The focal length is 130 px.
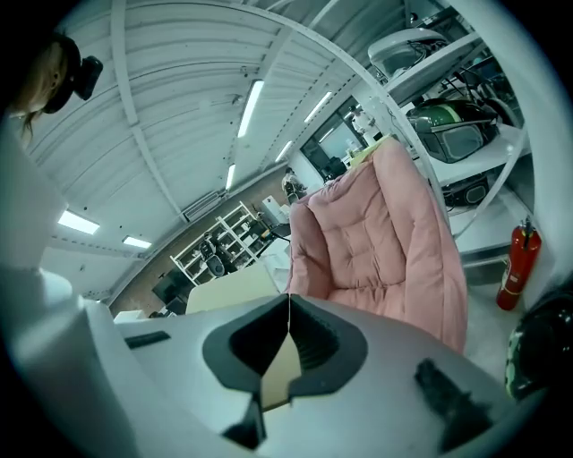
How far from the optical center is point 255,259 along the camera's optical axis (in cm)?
459.1

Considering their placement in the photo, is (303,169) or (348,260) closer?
(348,260)

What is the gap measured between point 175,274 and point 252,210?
3504 millimetres

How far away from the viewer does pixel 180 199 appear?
3278mm

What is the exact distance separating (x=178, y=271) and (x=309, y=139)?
6.784 m

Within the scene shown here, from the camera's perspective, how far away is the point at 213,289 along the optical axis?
0.761 ft

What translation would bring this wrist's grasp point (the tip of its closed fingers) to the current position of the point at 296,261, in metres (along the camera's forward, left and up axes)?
(0.566, -0.050, -0.113)

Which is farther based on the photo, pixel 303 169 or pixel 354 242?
pixel 303 169

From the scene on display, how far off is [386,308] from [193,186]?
4569 mm

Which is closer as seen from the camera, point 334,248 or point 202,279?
point 334,248

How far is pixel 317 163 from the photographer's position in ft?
16.268

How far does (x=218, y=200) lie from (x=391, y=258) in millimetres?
5242

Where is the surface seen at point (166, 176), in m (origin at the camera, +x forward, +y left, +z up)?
(2.224, 2.606, 1.123)

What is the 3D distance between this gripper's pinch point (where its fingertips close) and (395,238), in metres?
0.514

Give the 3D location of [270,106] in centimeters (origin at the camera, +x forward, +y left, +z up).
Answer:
(262.2, 42.7, 300.7)

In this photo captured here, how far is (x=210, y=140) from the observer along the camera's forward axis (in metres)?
2.420

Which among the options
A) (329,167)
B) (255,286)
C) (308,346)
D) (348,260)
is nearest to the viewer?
(308,346)

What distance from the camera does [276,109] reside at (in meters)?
2.884

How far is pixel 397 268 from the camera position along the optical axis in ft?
1.340

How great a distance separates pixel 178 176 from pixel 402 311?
3953 mm

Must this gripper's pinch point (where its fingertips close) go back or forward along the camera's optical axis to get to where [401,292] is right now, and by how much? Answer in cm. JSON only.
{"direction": "forward", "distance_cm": 25.6}

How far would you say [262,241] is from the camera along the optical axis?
4.772m

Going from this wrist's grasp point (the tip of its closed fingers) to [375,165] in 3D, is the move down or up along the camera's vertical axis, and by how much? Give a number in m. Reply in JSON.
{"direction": "up", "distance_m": 0.302}

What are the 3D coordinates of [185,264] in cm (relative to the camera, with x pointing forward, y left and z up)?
(384.7, 345.1, -119.7)

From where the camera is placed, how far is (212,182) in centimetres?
402.3

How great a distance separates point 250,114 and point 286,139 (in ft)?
9.202

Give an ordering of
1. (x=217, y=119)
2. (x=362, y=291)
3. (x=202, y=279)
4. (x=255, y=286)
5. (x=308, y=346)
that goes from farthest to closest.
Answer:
(x=202, y=279) → (x=217, y=119) → (x=362, y=291) → (x=255, y=286) → (x=308, y=346)
